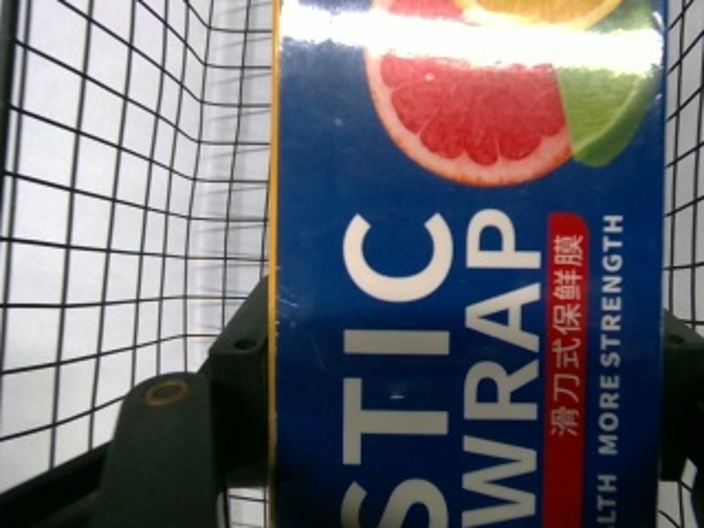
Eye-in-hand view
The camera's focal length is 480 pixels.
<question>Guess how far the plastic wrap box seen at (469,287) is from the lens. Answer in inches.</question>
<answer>Roughly 2.1 in.</answer>
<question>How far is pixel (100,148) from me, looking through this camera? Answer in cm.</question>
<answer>Roughly 19.4 cm.</answer>
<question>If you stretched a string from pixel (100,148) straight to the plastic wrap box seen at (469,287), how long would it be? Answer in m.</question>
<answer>Roughly 0.184 m.</answer>
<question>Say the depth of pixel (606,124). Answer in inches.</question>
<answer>Roughly 2.0 in.</answer>
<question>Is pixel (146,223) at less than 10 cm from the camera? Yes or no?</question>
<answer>No.</answer>
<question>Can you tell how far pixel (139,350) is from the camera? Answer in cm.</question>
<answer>Roughly 18.4 cm.</answer>
